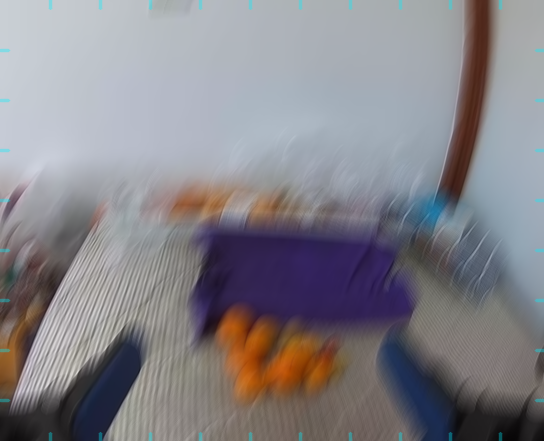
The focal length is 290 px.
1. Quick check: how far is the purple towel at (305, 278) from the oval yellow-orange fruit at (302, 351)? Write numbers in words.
six inches
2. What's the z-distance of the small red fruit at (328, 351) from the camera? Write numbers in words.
thirteen inches
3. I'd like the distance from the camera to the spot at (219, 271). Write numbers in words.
seventeen inches
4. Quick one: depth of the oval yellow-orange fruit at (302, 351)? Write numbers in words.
twelve inches
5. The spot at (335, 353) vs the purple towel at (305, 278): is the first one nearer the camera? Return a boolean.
true
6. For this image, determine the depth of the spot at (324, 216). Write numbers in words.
twenty-four inches
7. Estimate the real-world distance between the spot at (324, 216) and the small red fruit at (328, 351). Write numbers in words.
thirteen inches
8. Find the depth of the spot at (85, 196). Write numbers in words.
twenty-five inches
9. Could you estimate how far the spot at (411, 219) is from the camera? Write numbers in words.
twenty-two inches
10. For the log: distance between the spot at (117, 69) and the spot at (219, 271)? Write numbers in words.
twenty inches
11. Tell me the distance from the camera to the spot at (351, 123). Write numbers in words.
twenty-six inches
